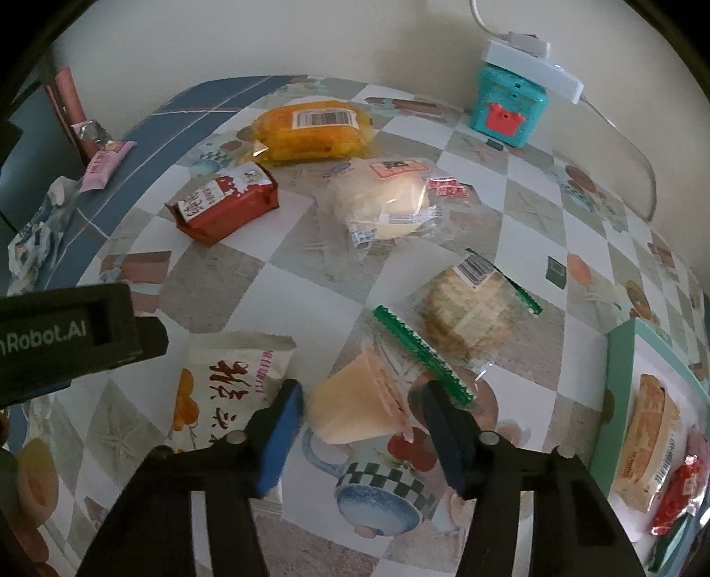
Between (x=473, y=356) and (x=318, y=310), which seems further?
(x=318, y=310)

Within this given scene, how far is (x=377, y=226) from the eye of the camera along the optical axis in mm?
135

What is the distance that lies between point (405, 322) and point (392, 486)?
0.088 metres

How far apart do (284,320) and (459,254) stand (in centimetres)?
11.8

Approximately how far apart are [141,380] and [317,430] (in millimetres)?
121

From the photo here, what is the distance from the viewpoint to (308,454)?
12.0cm

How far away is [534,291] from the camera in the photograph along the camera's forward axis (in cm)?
16.2

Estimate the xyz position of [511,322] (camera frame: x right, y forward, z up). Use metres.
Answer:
(0.081, 0.130, -0.005)

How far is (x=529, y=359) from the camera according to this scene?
143 millimetres

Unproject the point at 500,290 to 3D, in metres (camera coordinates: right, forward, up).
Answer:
(0.078, 0.137, 0.012)

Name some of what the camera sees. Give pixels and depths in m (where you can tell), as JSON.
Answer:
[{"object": "peach jelly cup", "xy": [359, 406], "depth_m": 0.100}, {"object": "tray", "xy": [621, 382]}]

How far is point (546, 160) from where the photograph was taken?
0.243 metres

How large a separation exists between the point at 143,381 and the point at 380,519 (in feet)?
0.517

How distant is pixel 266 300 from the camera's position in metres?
0.152

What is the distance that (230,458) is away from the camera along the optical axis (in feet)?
0.212

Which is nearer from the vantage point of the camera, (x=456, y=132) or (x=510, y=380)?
(x=510, y=380)

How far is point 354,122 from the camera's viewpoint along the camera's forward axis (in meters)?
0.176

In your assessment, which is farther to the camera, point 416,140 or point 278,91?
point 278,91
